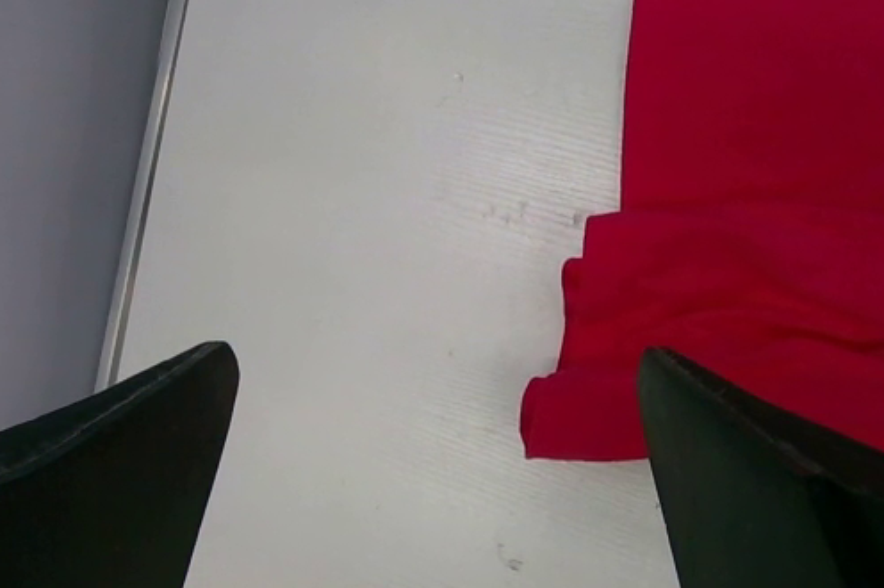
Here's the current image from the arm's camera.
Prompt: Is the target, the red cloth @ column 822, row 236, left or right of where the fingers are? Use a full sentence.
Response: To bring the tool in line with the red cloth @ column 822, row 236, nudge it right.

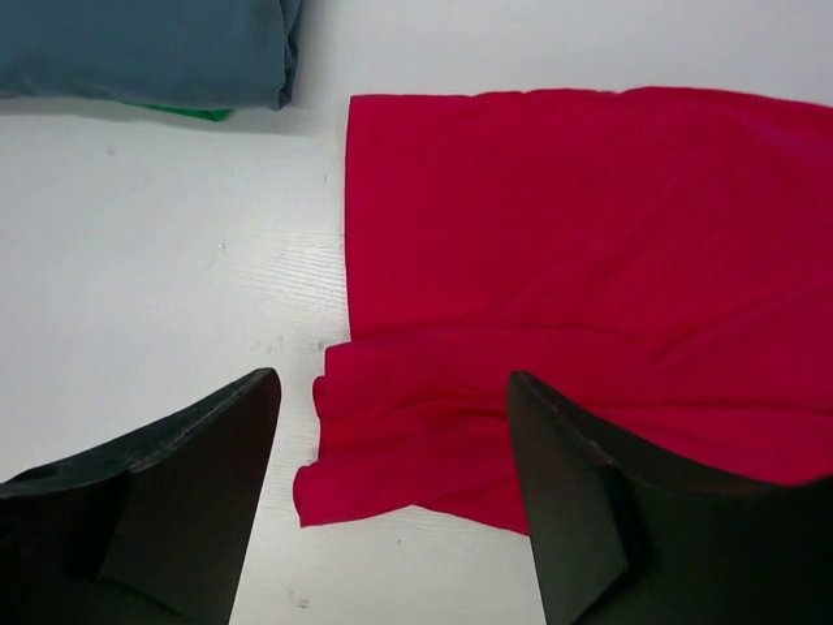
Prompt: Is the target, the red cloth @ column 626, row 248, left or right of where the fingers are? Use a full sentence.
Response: To bring the tool in line with the red cloth @ column 626, row 248, nudge it right.

